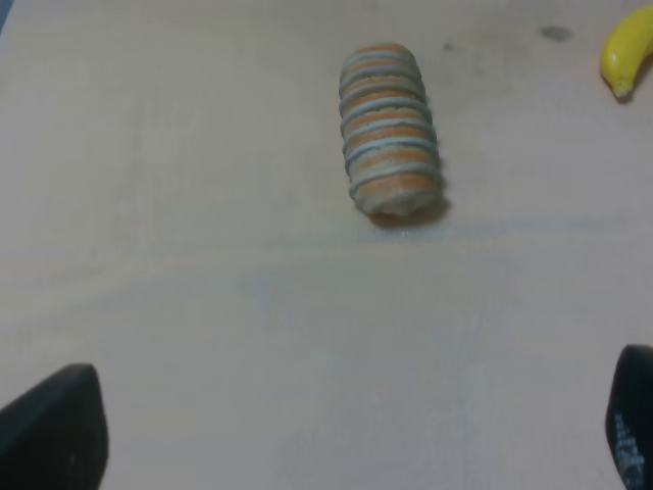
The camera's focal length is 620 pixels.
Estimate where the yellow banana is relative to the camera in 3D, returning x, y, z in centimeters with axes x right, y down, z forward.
(21.6, -14.8, 45.6)
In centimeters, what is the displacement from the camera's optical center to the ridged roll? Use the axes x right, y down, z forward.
(3.4, -7.6, 39.1)
